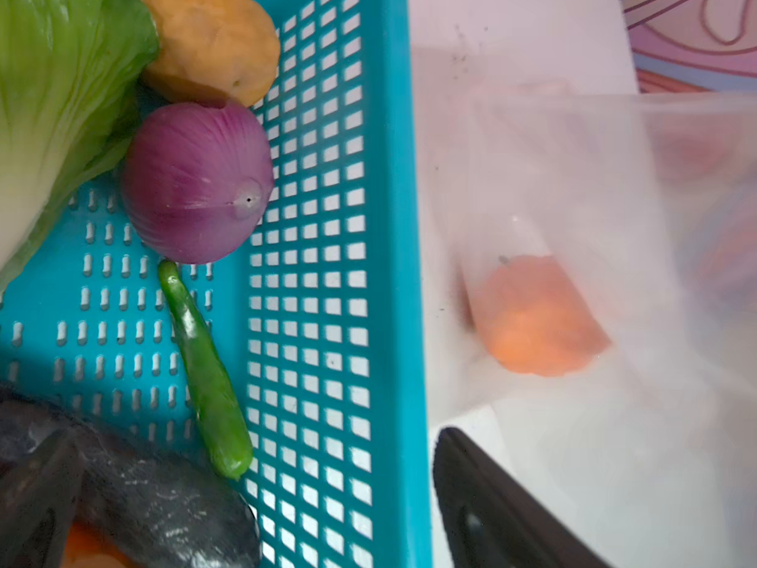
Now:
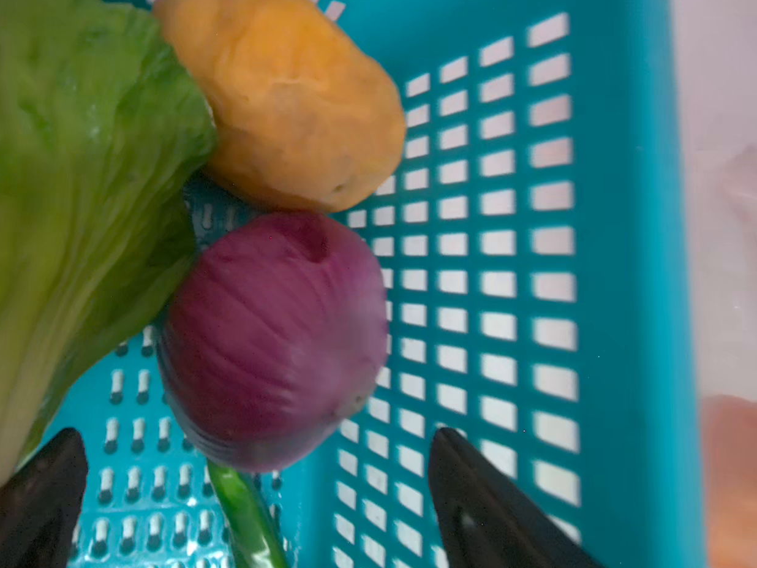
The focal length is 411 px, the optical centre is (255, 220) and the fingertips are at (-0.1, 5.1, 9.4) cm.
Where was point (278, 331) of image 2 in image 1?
[196, 146]
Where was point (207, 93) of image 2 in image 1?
[152, 12]
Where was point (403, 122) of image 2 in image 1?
[279, 44]
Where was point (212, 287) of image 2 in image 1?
[155, 125]
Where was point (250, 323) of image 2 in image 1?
[178, 141]
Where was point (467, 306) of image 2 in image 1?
[316, 173]
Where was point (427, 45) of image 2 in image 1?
out of view
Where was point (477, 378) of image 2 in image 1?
[322, 212]
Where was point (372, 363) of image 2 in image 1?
[257, 183]
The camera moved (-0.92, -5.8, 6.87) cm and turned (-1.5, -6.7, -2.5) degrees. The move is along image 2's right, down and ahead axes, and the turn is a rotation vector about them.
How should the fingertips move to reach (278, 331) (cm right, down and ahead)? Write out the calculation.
Same point in image 1: (196, 146)
Lens distortion: small, but non-square pixels can throw off triangulation
Depth by eye ≈ 9.9 cm
Right of the camera ≈ 0.6 cm
Down from the camera ≈ 2.5 cm
Offset = (right, down, depth) − fingertips = (0.6, 2.5, 9.9) − (-0.1, 5.1, 9.4) = (0.7, -2.6, 0.5) cm
Between the fingers? no
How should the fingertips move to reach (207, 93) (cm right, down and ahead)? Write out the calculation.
Same point in image 1: (152, 12)
Lens distortion: small, but non-square pixels can throw off triangulation
Depth by eye ≈ 11.2 cm
Right of the camera ≈ -1.3 cm
Down from the camera ≈ -3.2 cm
Offset = (right, down, depth) − fingertips = (-1.3, -3.2, 11.2) − (-0.1, 5.1, 9.4) = (-1.2, -8.3, 1.8) cm
Between the fingers? no
